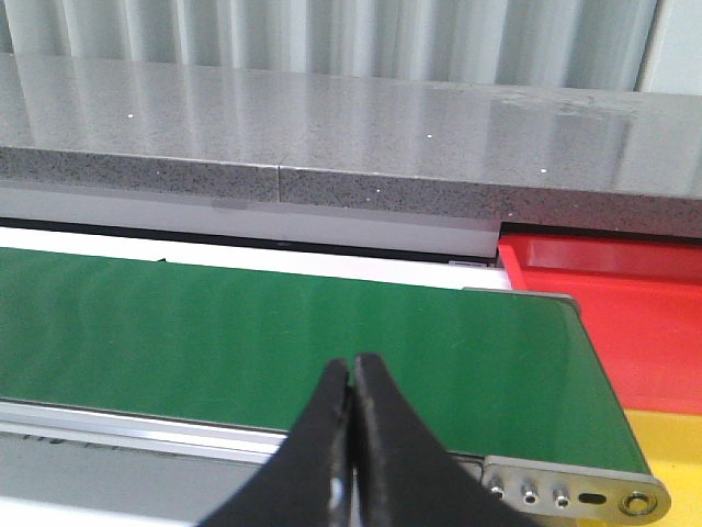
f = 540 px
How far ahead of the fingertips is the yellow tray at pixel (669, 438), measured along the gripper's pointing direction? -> About 16.0 centimeters.
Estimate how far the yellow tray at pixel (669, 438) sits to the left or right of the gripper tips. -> 18.9 centimeters right.
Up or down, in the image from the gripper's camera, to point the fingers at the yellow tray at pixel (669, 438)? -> Down.
